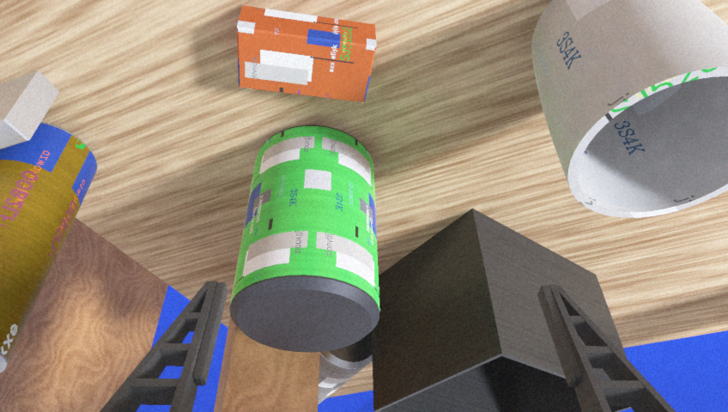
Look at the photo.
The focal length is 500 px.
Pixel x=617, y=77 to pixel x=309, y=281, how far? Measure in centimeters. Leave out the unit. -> 15
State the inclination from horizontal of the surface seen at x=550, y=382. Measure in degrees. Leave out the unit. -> 90
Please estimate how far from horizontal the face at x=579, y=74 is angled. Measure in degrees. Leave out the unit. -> 88
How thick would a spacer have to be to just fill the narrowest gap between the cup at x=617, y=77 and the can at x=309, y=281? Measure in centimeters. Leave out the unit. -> 10
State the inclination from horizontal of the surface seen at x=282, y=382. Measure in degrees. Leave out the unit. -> 90
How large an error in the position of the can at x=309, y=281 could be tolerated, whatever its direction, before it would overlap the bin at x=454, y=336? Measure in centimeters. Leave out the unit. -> 8
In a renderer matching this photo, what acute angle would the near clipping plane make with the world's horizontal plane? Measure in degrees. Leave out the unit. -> 50
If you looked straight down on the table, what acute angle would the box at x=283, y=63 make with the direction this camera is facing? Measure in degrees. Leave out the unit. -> 80
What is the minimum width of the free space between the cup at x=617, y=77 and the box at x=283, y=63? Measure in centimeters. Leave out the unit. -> 8
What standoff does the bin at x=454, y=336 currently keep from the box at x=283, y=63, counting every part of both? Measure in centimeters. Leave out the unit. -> 13
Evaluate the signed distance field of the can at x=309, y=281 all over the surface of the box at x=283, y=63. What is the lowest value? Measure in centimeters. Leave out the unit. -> 3
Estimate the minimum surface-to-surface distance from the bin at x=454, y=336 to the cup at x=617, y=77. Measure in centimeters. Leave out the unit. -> 10
